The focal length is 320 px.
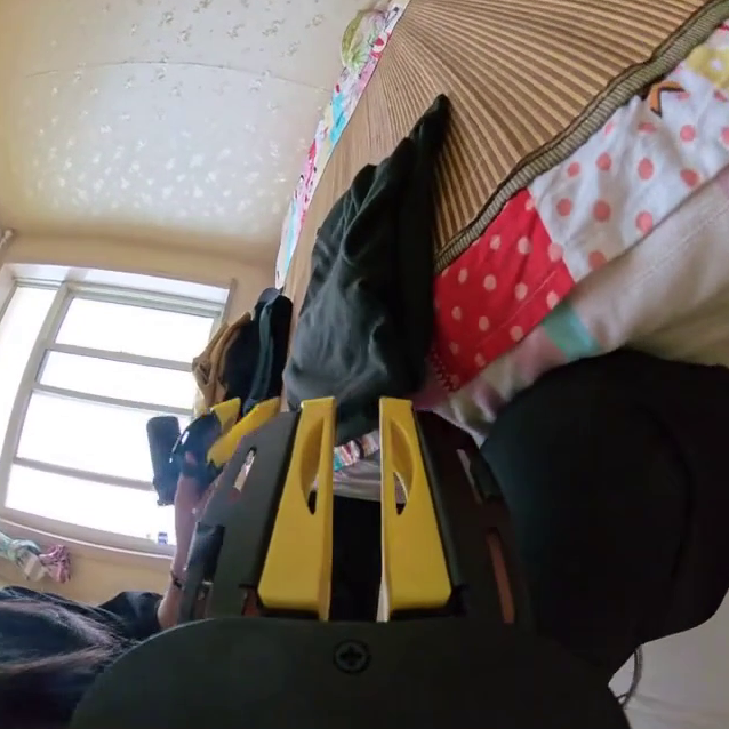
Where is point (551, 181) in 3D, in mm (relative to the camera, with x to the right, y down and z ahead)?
(95, -97, 136)

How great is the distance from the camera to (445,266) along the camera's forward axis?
0.697 ft

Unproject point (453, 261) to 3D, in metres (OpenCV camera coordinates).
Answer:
(0.059, -0.070, 0.207)

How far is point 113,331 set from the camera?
2.003m

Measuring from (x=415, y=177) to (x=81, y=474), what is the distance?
8.026 feet

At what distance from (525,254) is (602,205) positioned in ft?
0.160

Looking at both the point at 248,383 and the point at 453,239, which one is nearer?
the point at 453,239

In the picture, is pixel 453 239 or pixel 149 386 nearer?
pixel 453 239

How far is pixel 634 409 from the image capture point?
11.5 cm

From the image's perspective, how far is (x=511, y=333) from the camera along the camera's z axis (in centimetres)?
16.6

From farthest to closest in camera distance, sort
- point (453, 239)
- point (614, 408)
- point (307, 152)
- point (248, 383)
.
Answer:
point (307, 152)
point (248, 383)
point (453, 239)
point (614, 408)

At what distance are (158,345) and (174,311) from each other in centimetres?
31.8

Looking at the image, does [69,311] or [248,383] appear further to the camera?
[69,311]

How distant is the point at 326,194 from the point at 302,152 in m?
1.122

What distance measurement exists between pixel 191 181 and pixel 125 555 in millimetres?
2343

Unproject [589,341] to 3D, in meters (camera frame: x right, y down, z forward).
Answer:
(0.109, -0.014, 0.134)

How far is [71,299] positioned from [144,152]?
1.368 meters

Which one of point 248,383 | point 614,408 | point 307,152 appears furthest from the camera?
point 307,152

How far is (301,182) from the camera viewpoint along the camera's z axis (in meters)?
1.677

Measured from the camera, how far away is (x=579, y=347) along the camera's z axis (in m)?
0.139

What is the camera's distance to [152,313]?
218.5cm

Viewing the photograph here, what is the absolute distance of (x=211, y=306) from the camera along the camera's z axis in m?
2.335

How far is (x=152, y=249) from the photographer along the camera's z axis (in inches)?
82.11
